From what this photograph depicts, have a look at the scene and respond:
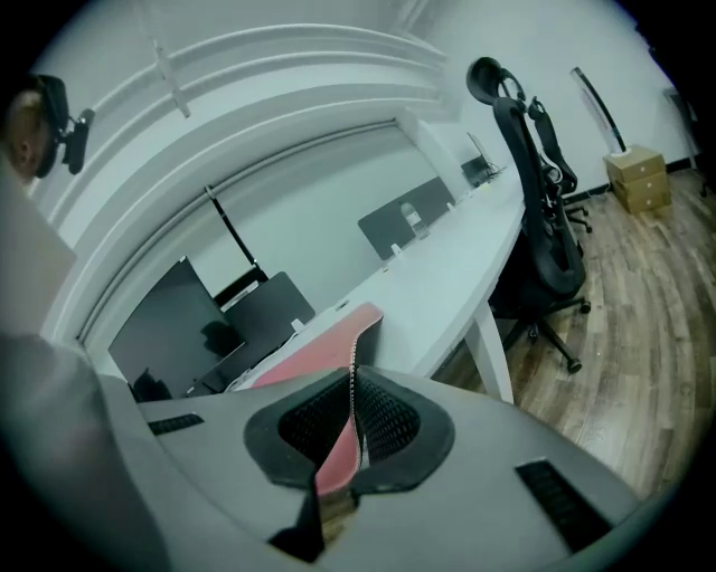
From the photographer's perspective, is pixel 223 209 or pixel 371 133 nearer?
pixel 223 209

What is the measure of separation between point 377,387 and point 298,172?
1295mm

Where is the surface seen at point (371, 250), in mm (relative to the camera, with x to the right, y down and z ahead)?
(108, -221, 1117)

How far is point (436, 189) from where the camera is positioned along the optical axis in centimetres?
100.7

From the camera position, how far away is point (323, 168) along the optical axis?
3.479ft

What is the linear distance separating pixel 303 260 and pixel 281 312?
41.4 centimetres

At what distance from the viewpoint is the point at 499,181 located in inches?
31.79

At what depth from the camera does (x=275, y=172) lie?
0.954 meters

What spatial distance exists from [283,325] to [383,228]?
654mm

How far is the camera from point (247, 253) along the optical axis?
87.8 centimetres

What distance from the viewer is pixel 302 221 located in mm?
991

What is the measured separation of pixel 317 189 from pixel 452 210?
895 mm

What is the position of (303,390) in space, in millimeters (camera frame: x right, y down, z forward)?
(-26, 54, 75)

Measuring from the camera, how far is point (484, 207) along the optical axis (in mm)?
544

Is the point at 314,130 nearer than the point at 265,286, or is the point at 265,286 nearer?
the point at 265,286

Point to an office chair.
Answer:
(538, 190)

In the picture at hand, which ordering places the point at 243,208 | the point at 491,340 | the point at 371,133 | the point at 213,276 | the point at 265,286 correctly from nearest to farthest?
the point at 491,340
the point at 265,286
the point at 213,276
the point at 243,208
the point at 371,133

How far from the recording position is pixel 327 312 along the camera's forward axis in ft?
2.288
